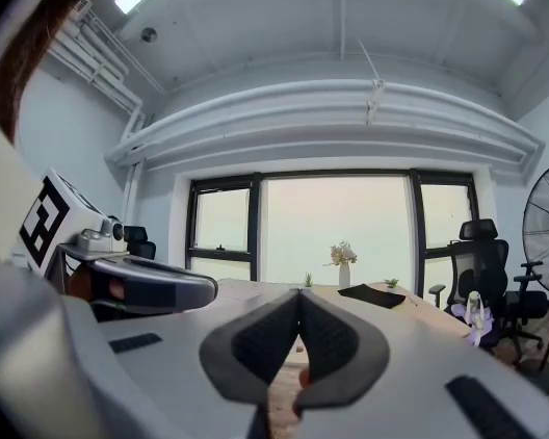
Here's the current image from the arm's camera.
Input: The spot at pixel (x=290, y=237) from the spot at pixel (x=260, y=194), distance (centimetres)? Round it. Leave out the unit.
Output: 57
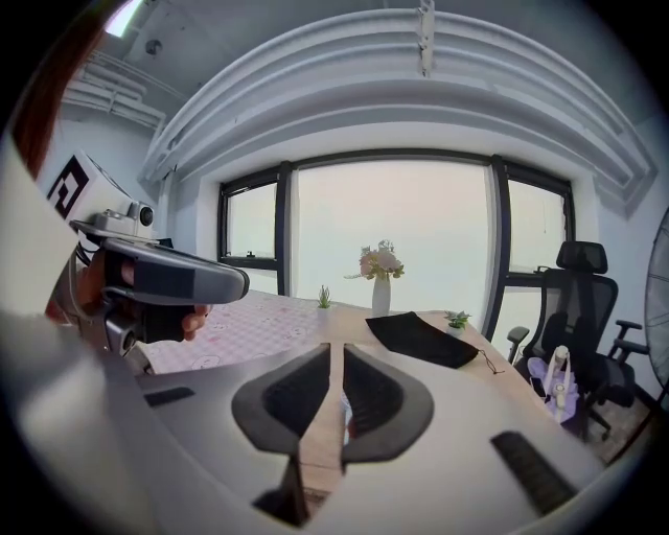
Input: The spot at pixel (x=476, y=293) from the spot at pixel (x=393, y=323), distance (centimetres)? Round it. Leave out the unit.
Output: 90
